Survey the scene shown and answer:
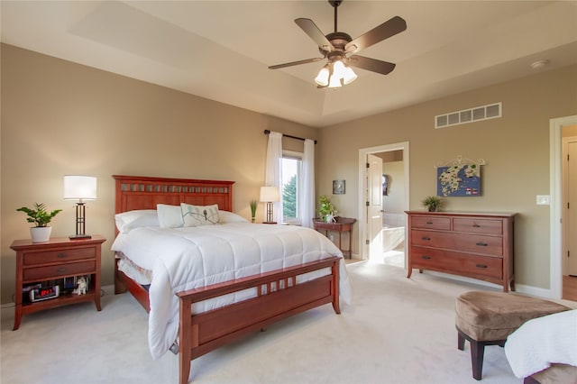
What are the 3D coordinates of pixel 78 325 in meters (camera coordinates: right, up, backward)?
(-2.02, -1.29, -2.64)

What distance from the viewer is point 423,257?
412cm

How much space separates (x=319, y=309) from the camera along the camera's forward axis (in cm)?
304

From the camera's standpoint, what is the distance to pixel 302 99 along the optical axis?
16.0 ft

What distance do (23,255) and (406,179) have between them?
5.15m

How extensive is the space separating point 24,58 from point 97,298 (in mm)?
2812

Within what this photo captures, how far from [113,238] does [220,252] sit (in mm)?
2303

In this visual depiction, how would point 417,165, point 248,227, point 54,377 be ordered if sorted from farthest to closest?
1. point 417,165
2. point 248,227
3. point 54,377

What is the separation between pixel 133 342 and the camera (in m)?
2.34

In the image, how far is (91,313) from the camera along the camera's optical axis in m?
2.92

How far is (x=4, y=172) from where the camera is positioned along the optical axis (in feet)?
9.75

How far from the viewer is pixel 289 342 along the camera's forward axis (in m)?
2.36

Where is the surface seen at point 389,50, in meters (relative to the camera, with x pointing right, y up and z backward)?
(1.35, 1.90, -3.67)

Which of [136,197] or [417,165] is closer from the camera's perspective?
[136,197]

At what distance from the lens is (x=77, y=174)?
3391 millimetres

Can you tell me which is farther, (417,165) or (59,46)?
(417,165)

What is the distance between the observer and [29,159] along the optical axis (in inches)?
122

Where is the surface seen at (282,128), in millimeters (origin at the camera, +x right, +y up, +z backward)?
(-121, 1316, -5680)

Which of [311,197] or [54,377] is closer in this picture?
[54,377]

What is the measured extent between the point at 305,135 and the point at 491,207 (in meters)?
3.67

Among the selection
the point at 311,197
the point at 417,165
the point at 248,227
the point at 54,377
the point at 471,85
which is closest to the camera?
the point at 54,377

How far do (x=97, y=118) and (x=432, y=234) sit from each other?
15.9 ft

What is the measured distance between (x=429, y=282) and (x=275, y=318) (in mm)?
2782
